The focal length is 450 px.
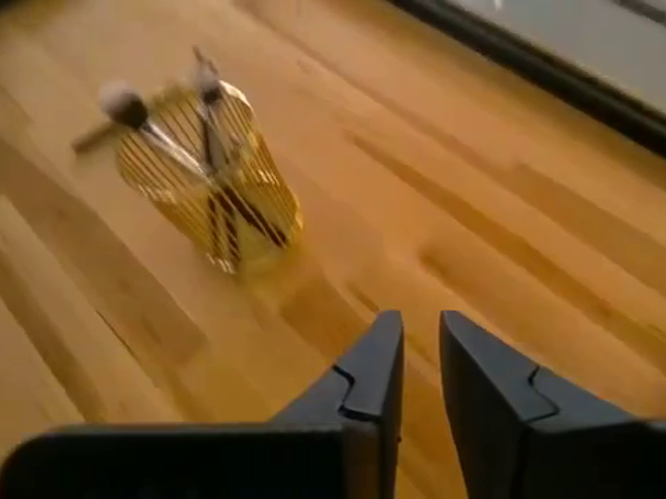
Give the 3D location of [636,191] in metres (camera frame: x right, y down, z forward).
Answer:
(0.215, -0.041, 0.294)

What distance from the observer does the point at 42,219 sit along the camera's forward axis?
0.380 meters

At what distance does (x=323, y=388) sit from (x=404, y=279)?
23.9 cm

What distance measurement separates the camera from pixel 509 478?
0.061m

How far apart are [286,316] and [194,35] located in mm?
303

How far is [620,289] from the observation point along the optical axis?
0.269 meters

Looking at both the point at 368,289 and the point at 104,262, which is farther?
the point at 104,262

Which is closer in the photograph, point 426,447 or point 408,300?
point 426,447

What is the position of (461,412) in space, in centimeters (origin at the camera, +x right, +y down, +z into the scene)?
(2.4, 3.1, 8.3)

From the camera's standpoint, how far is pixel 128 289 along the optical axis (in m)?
0.338

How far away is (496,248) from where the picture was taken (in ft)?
0.977

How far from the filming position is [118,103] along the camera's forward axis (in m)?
0.243

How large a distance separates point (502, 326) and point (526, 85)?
0.673 ft

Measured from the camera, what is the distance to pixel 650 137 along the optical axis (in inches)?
11.91

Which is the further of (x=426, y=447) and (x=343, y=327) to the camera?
(x=343, y=327)

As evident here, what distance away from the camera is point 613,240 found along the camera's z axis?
0.283 metres

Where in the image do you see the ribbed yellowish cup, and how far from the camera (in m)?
(218,179), 0.244 m

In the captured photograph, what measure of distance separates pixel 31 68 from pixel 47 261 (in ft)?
0.728
